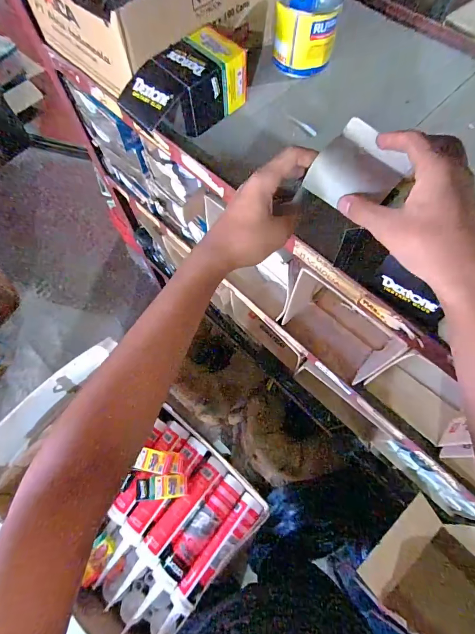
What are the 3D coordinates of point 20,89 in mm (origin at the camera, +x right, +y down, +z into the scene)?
(-1252, -1314, 1957)

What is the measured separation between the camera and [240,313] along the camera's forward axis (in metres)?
0.896

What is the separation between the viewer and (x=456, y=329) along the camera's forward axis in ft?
0.894

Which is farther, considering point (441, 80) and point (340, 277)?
point (441, 80)

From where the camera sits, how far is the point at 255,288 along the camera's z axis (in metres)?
0.737

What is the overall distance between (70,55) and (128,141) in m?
0.146

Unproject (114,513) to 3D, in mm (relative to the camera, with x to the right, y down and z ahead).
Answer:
(-246, 392, 678)

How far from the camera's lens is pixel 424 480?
75.8 cm

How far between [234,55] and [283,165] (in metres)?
0.259

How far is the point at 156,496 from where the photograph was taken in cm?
64.8

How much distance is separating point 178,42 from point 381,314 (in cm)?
46.2

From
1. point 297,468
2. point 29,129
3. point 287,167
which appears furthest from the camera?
point 29,129

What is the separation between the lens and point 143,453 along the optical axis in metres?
0.668

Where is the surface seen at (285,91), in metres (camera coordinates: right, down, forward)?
(0.075, -0.349, 0.526)

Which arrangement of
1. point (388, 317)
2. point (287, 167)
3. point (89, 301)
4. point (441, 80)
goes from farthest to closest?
point (89, 301), point (441, 80), point (388, 317), point (287, 167)

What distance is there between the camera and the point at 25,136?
6.825 ft

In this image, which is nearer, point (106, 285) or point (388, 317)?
point (388, 317)

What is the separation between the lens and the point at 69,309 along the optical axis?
165.1cm

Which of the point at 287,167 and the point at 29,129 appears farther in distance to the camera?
the point at 29,129

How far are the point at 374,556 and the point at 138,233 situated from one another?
103.3 cm

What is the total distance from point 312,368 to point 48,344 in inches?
52.02

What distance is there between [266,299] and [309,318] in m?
0.101

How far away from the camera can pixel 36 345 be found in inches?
60.24
